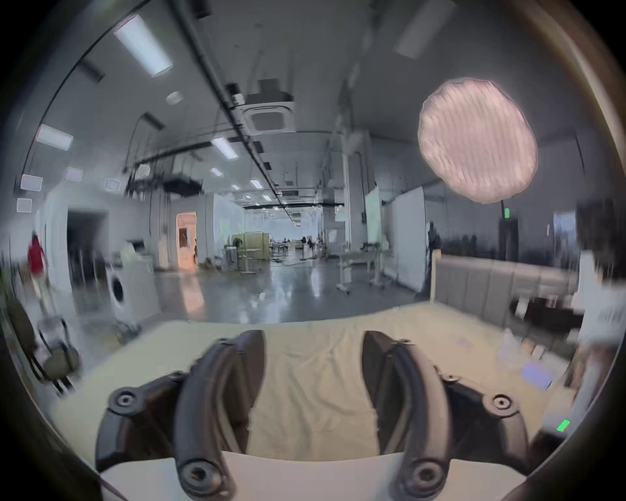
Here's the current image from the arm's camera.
The point at [219, 281] from the point at [376, 133], distance?
A) 7.55 m
B) 14.86 m
-> A)
Give me the direct distance from the point at [211, 181] to the point at [391, 335].
A) 38.99 m
B) 17.93 m
C) 3.79 m
D) 8.25 m
-> D)
what is distance of the point at [219, 281] to the camera
A) 6.36 m
B) 4.43 m
-> B)
Work out how far the point at [391, 335] is from the camera's viewpoint.
A) 0.84 m
B) 1.39 m
C) 0.51 m
-> A)
Can you estimate how far the point at [156, 318] is from the point at [251, 212]?
A) 6.06 m
B) 3.03 m
-> A)
Depth comparison between the point at [156, 318] and the point at [211, 181]: which is farther?
A) the point at [156, 318]
B) the point at [211, 181]
-> B)
